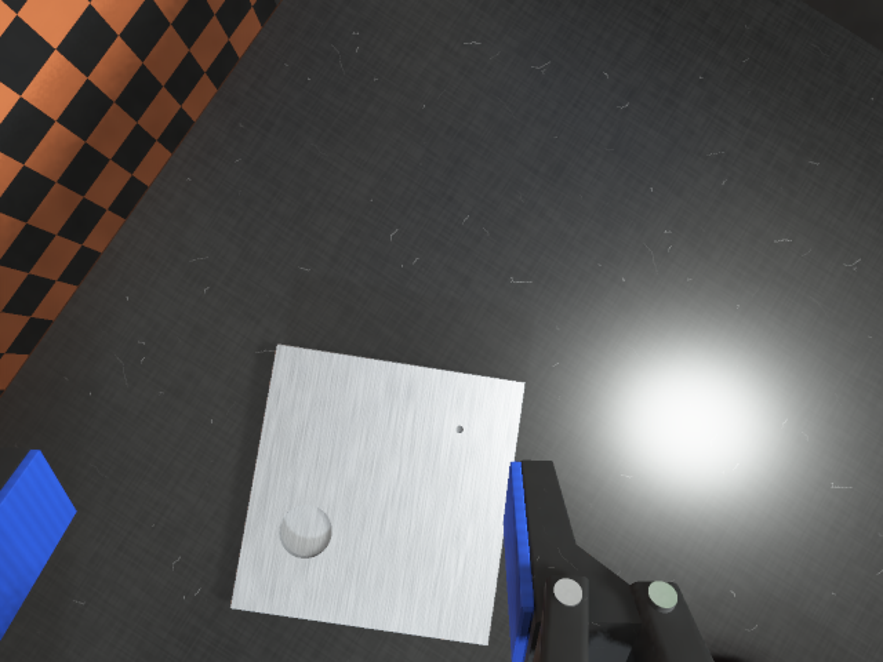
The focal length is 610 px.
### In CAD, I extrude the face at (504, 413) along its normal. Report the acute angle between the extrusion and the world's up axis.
0 degrees

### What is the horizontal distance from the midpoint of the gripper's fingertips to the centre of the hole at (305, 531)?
7 cm

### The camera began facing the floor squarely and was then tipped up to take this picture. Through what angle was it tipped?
5 degrees

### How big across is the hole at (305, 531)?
3 cm

